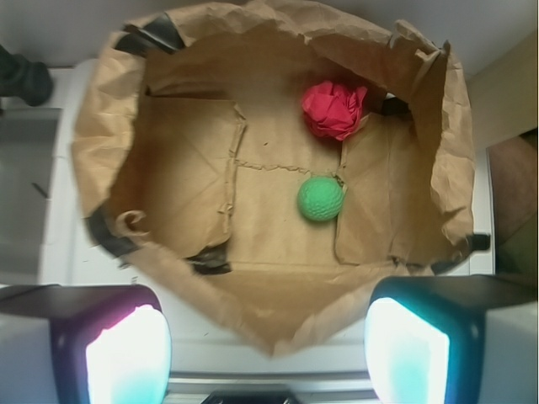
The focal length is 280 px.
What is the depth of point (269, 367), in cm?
24.8
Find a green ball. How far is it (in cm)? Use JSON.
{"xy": [321, 195], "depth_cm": 23.4}
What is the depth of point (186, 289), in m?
0.13
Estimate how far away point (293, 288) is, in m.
0.23
